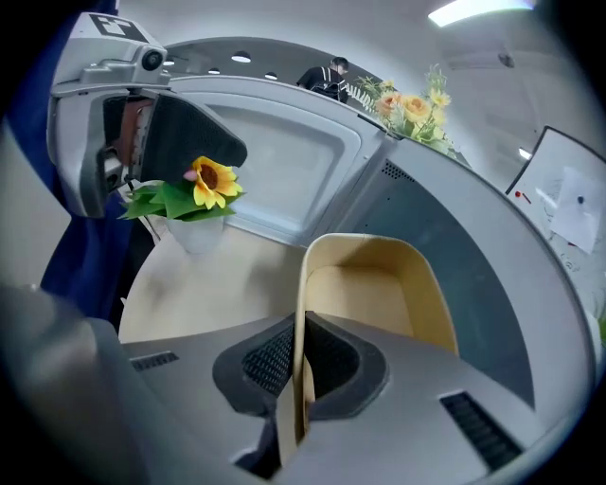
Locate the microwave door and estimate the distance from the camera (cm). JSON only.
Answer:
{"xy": [275, 166], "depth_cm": 19.5}

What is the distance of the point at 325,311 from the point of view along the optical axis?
0.128 meters

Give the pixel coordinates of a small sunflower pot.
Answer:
(193, 193)

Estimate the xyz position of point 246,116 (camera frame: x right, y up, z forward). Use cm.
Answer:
(-7.5, 16.3, 14.4)

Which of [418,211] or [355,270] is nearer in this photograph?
[355,270]

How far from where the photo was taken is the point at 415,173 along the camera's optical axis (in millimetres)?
106

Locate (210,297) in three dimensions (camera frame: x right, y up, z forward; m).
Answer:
(-0.137, -0.082, 0.182)

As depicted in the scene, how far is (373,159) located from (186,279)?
321 millimetres

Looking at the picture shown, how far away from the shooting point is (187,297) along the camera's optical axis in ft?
0.549

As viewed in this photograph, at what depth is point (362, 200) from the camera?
0.656 feet

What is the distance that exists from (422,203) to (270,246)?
29.9 centimetres

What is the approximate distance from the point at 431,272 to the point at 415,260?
20 mm

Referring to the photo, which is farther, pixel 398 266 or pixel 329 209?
pixel 329 209

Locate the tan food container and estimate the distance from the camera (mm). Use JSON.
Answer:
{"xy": [374, 293], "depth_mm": 135}

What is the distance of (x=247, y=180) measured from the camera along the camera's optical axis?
216 mm

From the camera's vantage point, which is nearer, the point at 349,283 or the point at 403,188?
the point at 349,283

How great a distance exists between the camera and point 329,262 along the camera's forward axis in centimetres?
14.5

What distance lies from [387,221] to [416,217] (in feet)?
0.199

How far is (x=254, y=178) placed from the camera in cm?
21.2

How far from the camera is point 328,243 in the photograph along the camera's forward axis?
13.1 cm
